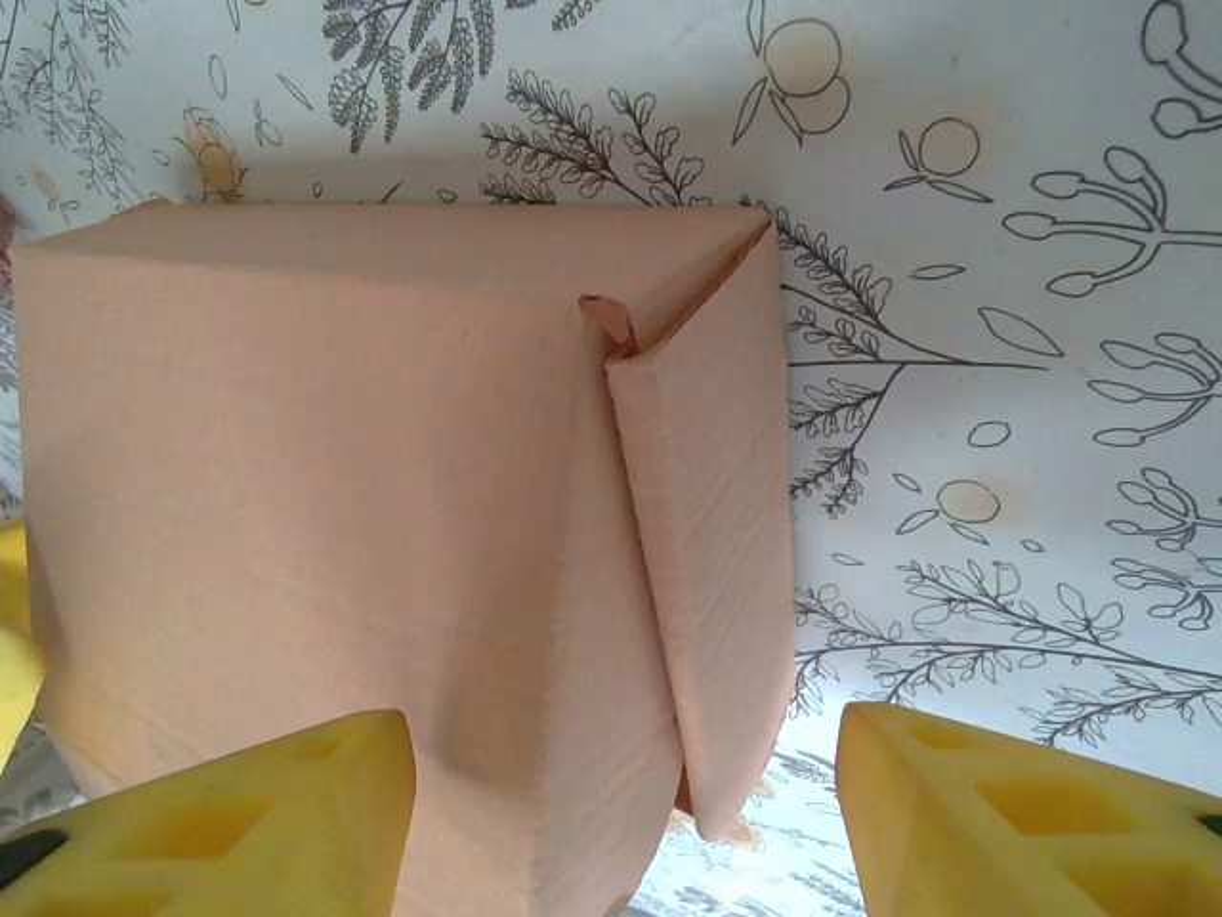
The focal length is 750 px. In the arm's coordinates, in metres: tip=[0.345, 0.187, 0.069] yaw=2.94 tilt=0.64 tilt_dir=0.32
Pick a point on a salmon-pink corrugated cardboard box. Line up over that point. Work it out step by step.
Salmon-pink corrugated cardboard box: at (350, 469)
Spot straight below the gripper: (656, 695)
Offset right in the image ≈ -0.045 m
Offset up in the image ≈ 0.021 m
Image right, in the arm's axes = (cos(yaw), sin(yaw)) = (cos(2.94), sin(2.94)) = (-0.980, 0.200)
Image up, in the arm's axes = (-sin(yaw), cos(yaw)) = (-0.200, -0.980)
Move = offset right · image right + offset up · image up = -0.045 · (-0.980, 0.200) + 0.021 · (-0.200, -0.980) = (0.040, -0.030) m
New position = tip + move = (0.345, 0.187) + (0.040, -0.030) = (0.385, 0.157) m
Length of the move = √(0.040² + (-0.030)²) = 0.050 m
Lined up before the move (within 0.02 m)? 0.050 ≥ 0.02, so no
